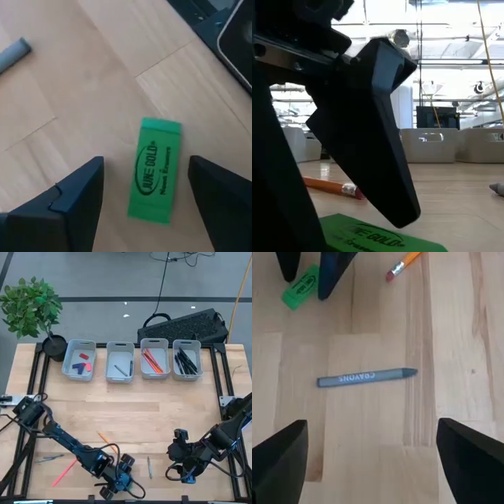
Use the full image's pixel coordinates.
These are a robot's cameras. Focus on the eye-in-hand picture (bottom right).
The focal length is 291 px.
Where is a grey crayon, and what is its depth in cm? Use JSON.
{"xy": [367, 377], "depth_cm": 25.3}
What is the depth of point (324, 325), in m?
0.277
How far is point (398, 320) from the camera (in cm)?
26.6
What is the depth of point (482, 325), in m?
0.253
